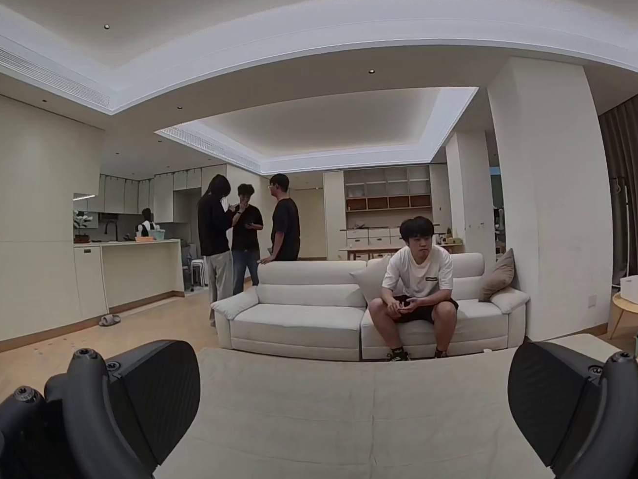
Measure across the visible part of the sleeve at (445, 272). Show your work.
Physical size ≈ 26.9 cm
Endpoints: (445, 250), (445, 289)
Apparent size = 289 - 250 = 39 px
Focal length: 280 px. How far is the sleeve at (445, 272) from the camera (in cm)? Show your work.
Depth = focal length × physical size / apparent size = 280 × 26.9 / 39 = 193.1 cm
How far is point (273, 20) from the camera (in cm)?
181.2
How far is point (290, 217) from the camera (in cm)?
300.6
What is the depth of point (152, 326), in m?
2.51
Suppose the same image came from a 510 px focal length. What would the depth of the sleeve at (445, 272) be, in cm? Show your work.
Depth = focal length × physical size / apparent size = 510 × 26.9 / 39 = 351.8 cm
